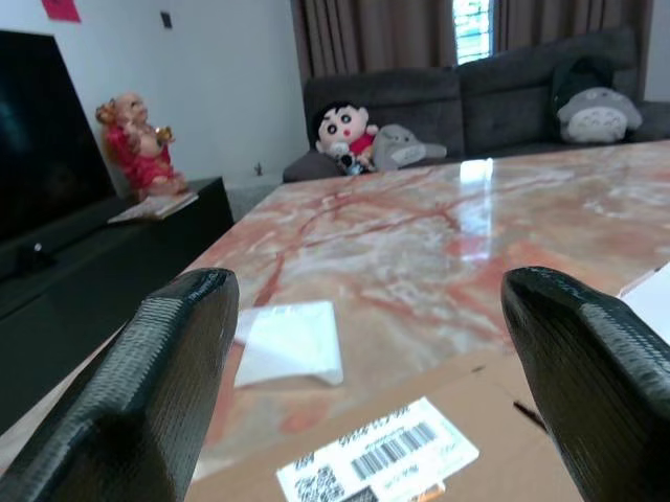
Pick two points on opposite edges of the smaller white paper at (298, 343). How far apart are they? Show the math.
Real size ≈ 8.9 cm
Edge pixels: (241, 345), (338, 343)
Size in the image = √((338 - 241)² + (345 - 343)²) = 97 px
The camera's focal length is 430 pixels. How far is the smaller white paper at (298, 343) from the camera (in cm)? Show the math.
Distance from the camera = focal length · real size / size in the image = 430 · 8.9 / 97 = 39.5 cm
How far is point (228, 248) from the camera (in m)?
0.629
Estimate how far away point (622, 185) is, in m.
0.601
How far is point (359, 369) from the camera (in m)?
0.328
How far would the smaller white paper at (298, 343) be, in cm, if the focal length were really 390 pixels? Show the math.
Distance from the camera = focal length · real size / size in the image = 390 · 8.9 / 97 = 35.8 cm
